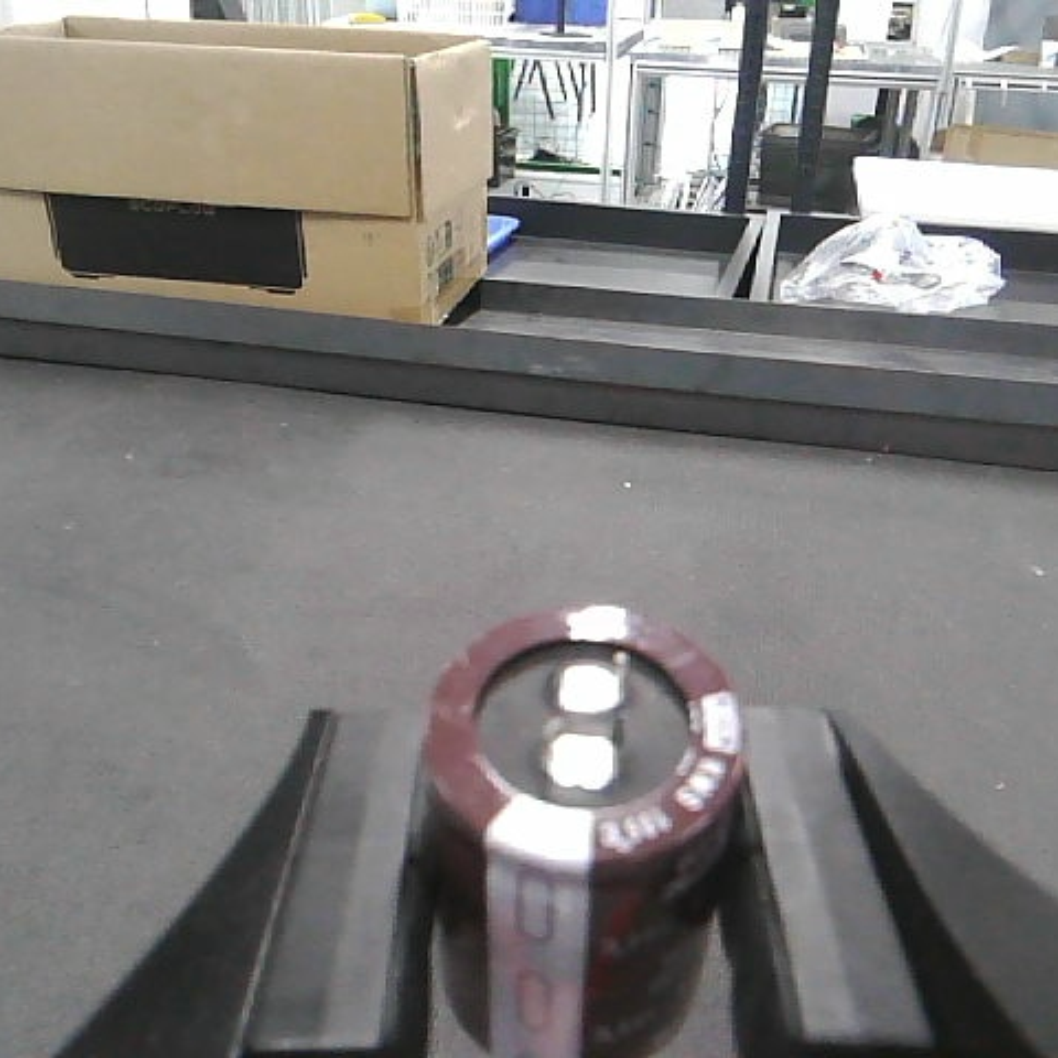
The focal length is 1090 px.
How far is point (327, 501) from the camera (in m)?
0.819
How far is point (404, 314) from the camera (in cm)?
99.6
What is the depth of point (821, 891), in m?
0.087
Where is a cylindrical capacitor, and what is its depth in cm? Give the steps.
Position in the image: (585, 739)
Opposite edges: (430, 832), (728, 832)
Size in the image = 728 - 430 = 298 px
Real size ~ 2.5 cm
Depth = focal length * real size / size in the image = 1090 * 2.5 / 298 = 9.1 cm
